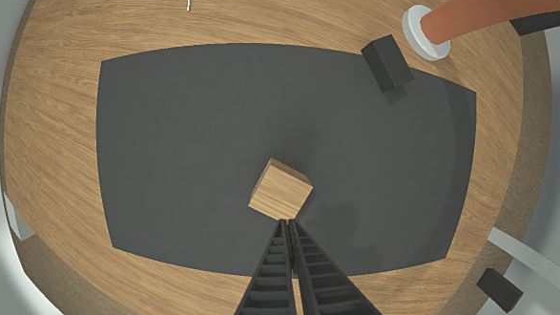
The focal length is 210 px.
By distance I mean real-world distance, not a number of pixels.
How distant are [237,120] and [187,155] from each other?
0.256 feet

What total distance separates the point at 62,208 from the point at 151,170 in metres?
0.294

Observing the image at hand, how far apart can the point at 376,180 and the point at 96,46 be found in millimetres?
488

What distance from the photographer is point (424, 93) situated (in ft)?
0.795

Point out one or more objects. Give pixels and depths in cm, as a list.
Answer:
- cube (280, 191): 20.5 cm
- block (386, 63): 20.1 cm

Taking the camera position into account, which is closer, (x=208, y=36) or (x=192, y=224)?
(x=208, y=36)

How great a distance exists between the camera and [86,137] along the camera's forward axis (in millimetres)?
234

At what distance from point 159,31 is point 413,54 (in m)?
0.365

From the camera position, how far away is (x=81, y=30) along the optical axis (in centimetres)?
20.1

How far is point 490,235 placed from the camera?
4.284 feet

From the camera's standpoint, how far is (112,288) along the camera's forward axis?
282mm

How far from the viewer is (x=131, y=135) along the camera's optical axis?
0.780ft

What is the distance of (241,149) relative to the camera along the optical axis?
9.71 inches

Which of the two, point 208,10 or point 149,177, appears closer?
point 208,10

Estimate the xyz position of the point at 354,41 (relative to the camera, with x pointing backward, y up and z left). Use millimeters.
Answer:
(-230, 151, -99)

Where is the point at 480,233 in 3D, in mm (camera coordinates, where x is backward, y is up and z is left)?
(-291, -170, -460)

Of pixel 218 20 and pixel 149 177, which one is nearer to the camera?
pixel 218 20

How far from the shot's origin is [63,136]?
0.230 meters
